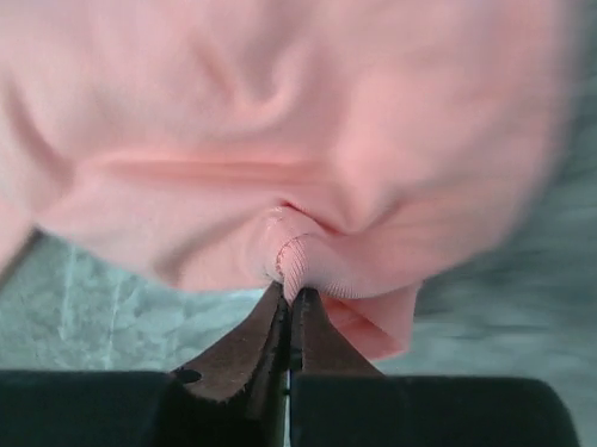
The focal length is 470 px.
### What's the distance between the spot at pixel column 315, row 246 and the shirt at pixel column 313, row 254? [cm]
0.4

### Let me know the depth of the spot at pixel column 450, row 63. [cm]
15.1

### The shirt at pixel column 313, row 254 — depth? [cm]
14.7

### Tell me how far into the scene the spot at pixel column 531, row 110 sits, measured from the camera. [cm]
14.9

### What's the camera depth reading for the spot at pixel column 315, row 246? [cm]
15.1

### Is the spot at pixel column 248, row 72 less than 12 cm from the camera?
no

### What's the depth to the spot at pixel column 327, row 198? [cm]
16.6

